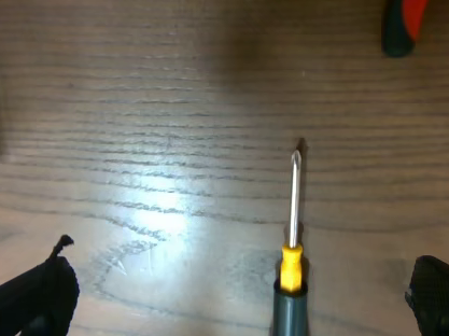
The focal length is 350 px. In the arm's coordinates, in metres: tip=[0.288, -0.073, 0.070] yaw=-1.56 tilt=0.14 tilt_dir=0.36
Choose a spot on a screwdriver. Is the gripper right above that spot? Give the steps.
Screwdriver: pixel (290, 319)
Going straight down, the gripper lands at: (249, 178)
Offset right in the picture ~ 0.022 m
Offset up in the picture ~ -0.071 m
Picture right, in the arm's axes = (cos(yaw), sin(yaw)) = (cos(-1.56), sin(-1.56)) = (0.011, -1.000)
Picture up, in the arm's axes = (-sin(yaw), cos(yaw)) = (1.000, 0.011)
Move = offset right * picture right + offset up * picture up = 0.022 * (0.011, -1.000) + (-0.071) * (1.000, 0.011) = (-0.071, -0.023) m
Target = tip + move = (0.288, -0.073) + (-0.071, -0.023) = (0.217, -0.096) m
Length of the move = sqrt((-0.071)**2 + (-0.023)**2) = 0.075 m
Lined up (within 0.02 m)? 0.075 >= 0.02, so no
